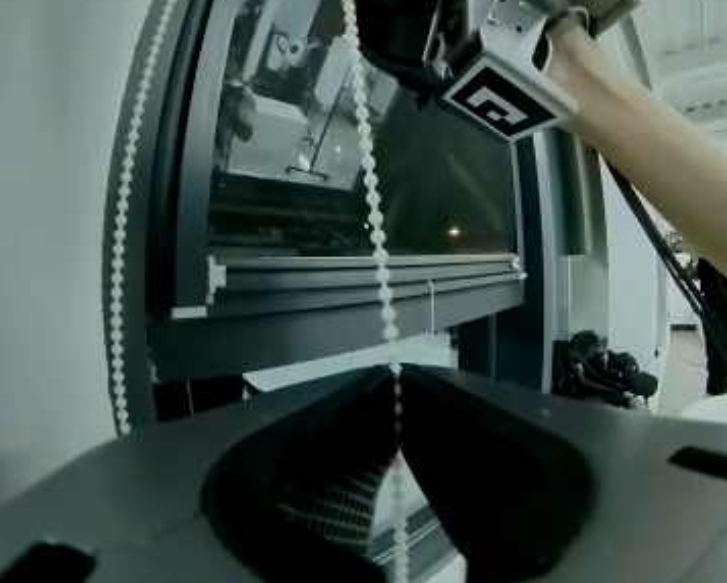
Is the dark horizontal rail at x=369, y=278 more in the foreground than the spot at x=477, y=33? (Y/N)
N

